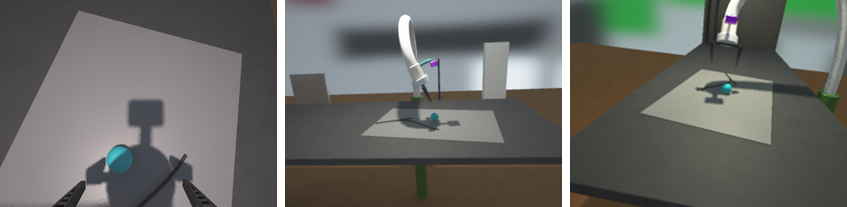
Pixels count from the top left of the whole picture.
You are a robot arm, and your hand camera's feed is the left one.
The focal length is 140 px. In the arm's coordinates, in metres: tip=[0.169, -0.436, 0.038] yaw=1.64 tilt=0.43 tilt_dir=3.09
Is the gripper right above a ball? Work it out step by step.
Ball: pixel (119, 159)
Spot straight below the gripper: (132, 171)
Gap right in the image ≈ -0.021 m
Gap up in the image ≈ 0.021 m
Image right, in the arm's axes = (cos(yaw), sin(yaw)) = (cos(1.64), sin(1.64)) = (-0.069, 0.998)
Image up, in the arm's axes = (-sin(yaw), cos(yaw)) = (-0.998, -0.069)
Move = gap right × image right + gap up × image up = -0.021 × (-0.069, 0.998) + 0.021 × (-0.998, -0.069) = (-0.020, -0.022) m
Target = tip + move = (0.169, -0.436) + (-0.020, -0.022) = (0.149, -0.458) m
Length of the move = √((-0.020)² + (-0.022)²) = 0.030 m
Lined up (within 0.02 m)? 0.030 ≥ 0.02, so no
